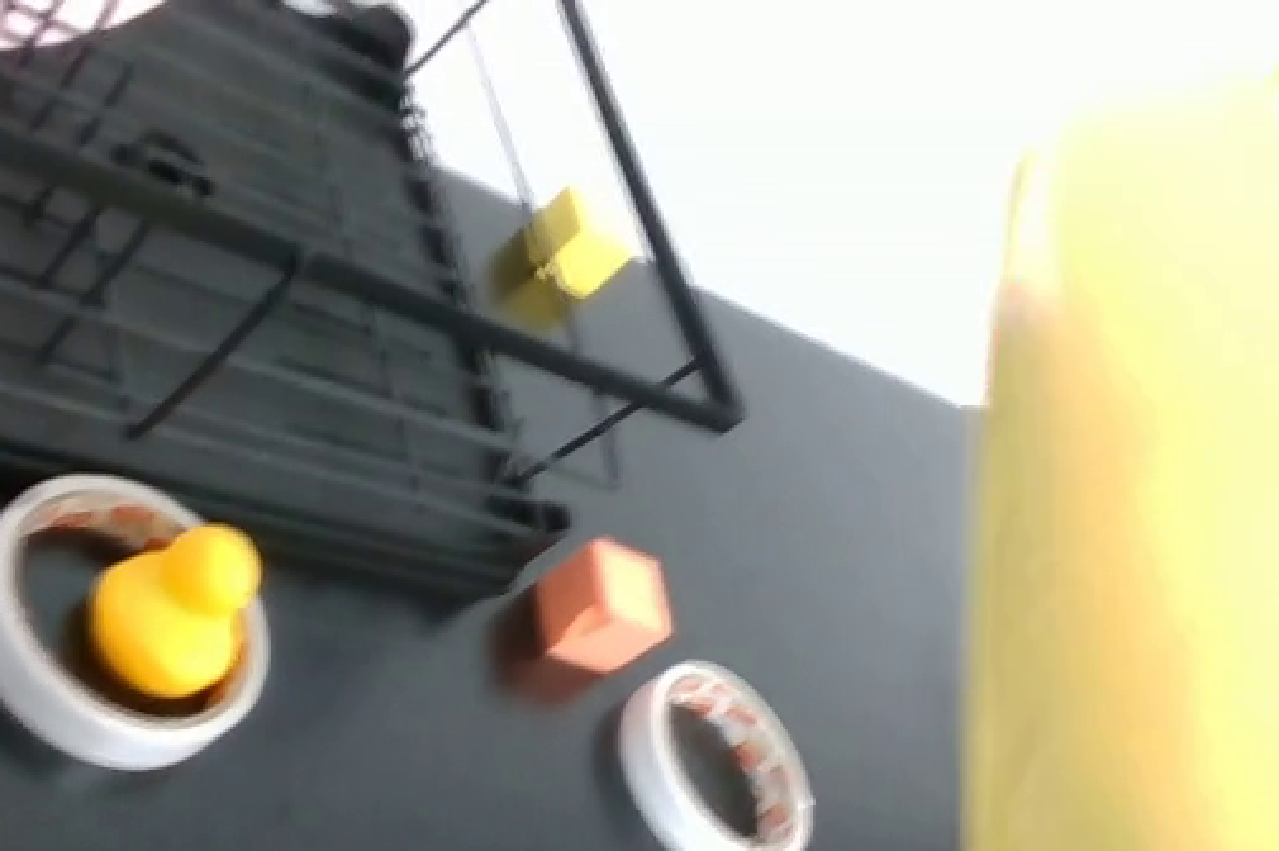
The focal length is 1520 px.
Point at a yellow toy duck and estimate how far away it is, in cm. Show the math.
Position in the image: (165, 609)
Endpoints: (100, 654), (259, 581)
Size in pixels = sqrt((259 - 100)^2 + (654 - 581)^2) = 175 px
Actual size: about 5.3 cm
Distance = focal length * actual size / size in pixels = 1520 * 5.3 / 175 = 46.0 cm
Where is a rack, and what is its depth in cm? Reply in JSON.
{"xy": [221, 355], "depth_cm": 45.7}
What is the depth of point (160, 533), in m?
0.499
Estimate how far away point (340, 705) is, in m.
0.536
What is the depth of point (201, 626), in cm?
47.3
